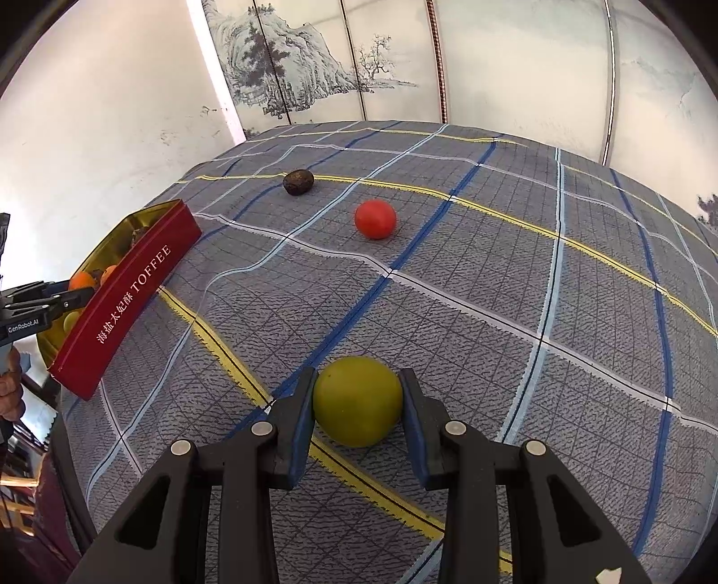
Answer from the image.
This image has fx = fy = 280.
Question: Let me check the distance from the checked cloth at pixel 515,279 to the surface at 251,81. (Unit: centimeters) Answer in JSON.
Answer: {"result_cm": 175}

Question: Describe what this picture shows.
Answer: A black two-fingered gripper is at a yellow-green round fruit on a grey checked cloth, with a red and a dark fruit farther back, a red and gold box of fruit at the left beside another gripper, and panels painted with a landscape behind.

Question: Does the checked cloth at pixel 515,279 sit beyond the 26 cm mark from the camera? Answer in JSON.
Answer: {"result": false}

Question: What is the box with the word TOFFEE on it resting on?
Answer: It is resting on the grey checked cloth.

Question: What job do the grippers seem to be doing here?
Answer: They seem to be picking up fruit and gathering it into a box.

